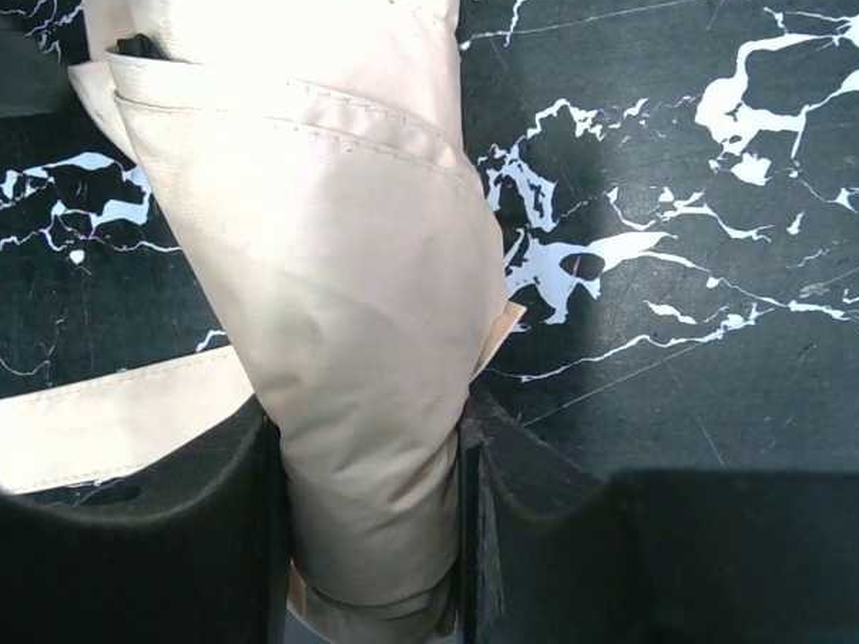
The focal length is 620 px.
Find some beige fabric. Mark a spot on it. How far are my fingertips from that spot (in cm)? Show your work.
Where the fingertips would meet: pixel (378, 381), depth ≈ 14.9 cm
Beige fabric: pixel (84, 430), depth ≈ 18.2 cm
Forward = object depth - fingertip depth = 18.2 - 14.9 = 3.3 cm
Right of the fingertips ≈ -8.9 cm
Down from the fingertips ≈ 1.9 cm
Total distance = √(forward² + right² + down²) = √(3.3² + (-8.9)² + 1.9²) = 9.7 cm
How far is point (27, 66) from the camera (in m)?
0.141
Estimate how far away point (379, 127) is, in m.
0.099
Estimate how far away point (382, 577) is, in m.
0.107
